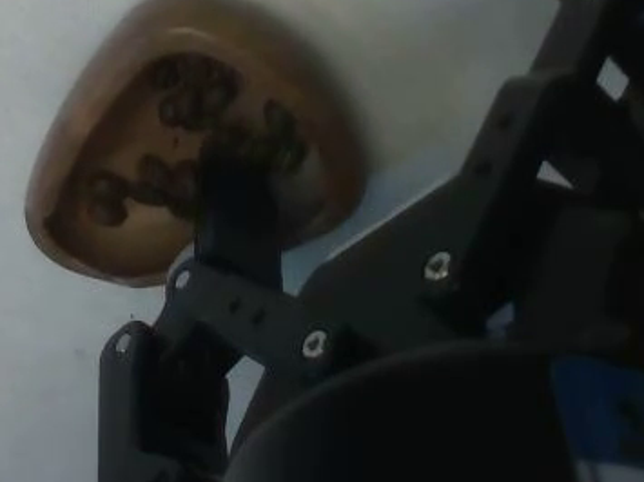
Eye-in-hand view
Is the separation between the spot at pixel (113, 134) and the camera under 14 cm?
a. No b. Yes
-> a
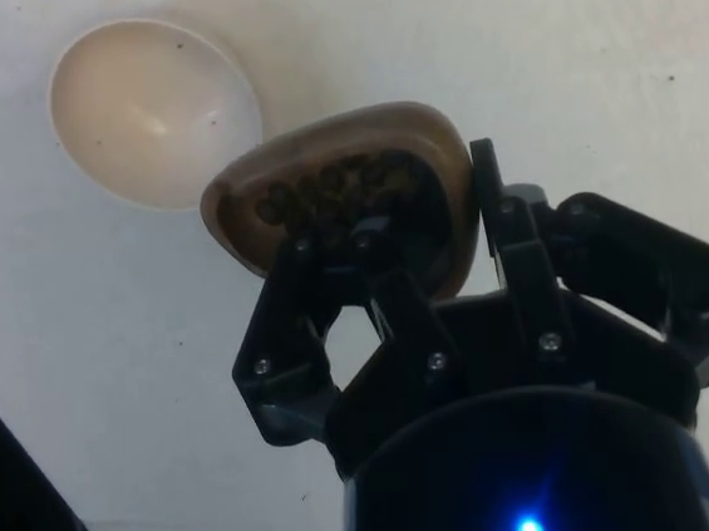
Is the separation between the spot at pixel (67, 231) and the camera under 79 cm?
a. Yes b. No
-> a
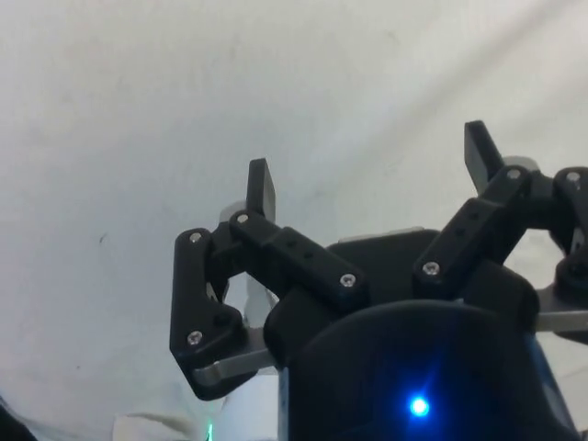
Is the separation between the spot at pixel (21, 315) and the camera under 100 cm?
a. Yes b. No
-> a
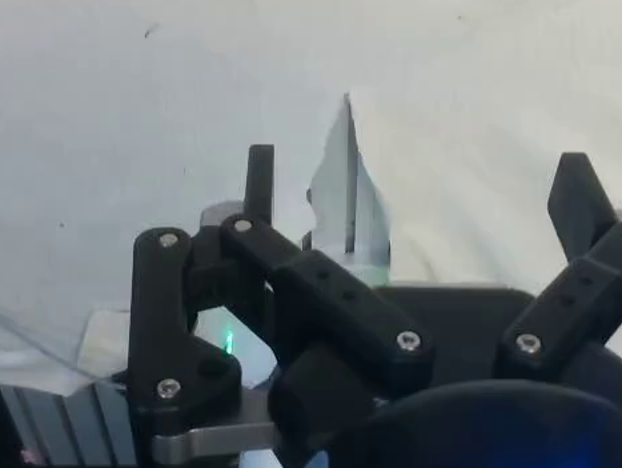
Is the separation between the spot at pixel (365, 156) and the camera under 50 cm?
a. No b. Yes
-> a
